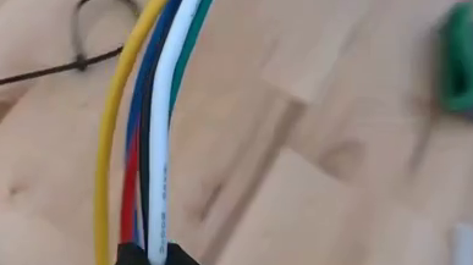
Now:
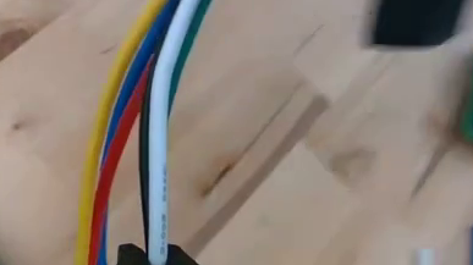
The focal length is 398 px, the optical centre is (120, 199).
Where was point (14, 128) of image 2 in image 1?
[11, 193]
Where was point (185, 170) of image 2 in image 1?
[178, 199]
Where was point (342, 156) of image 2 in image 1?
[330, 153]
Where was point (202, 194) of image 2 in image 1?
[200, 218]
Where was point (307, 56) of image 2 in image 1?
[274, 67]
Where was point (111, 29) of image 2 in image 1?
[84, 84]
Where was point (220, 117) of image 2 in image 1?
[202, 142]
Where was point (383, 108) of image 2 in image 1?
[359, 98]
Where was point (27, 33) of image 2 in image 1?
[9, 104]
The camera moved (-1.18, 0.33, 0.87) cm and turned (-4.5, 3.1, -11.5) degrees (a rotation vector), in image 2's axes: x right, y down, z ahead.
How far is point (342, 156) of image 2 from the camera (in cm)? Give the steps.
In image 1: (330, 153)
Lens distortion: small
Corrected for the turn = (330, 153) rotated by (4.5, -3.1, 11.5) degrees = (313, 163)
Parallax in x = 313 - 342 = -29 px
Pixels from centre = 313 - 120 = 193 px
Depth = (focal length × move right - pixels from centre × move ahead) / parallax = (398 × (-1.18) - 193 × 0.87) / (-29) = (-469.64 - 167.91) / (-29) = -637.55 / (-29) = 22.0 cm
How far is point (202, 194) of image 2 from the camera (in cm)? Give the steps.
In image 1: (200, 218)
Lens distortion: small
Corrected for the turn = (200, 218) rotated by (4.5, -3.1, 11.5) degrees = (176, 200)
Parallax in x = 176 - 202 = -26 px
Pixels from centre = 176 - 120 = 56 px
Depth = (focal length × move right - pixels from centre × move ahead) / parallax = (398 × (-1.18) - 56 × 0.87) / (-26) = (-469.64 - 48.72) / (-26) = -518.36 / (-26) = 19.9 cm
